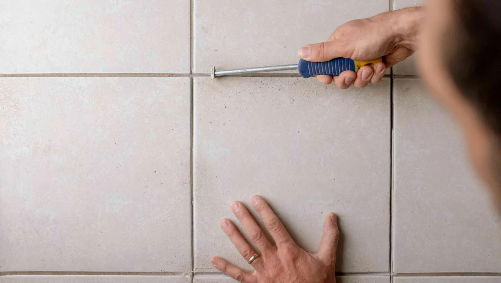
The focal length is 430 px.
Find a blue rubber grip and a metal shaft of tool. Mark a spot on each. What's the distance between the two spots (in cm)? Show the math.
Blue rubber grip: at (325, 67), depth ≈ 61.1 cm
Metal shaft of tool: at (254, 70), depth ≈ 65.3 cm
Difference in the image plane ≈ 10.2 cm
Depth difference = 65.3 − 61.1 = 4.2 cm
Straight-line distance = √(difference in the image plane² + depth difference²) = √(10.2² + 4.2²) = 11.0 cm
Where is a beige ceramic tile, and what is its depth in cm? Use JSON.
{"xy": [294, 163], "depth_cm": 69.1}
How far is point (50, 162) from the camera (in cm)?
69.4
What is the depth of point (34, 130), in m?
0.691
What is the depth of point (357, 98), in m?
0.688
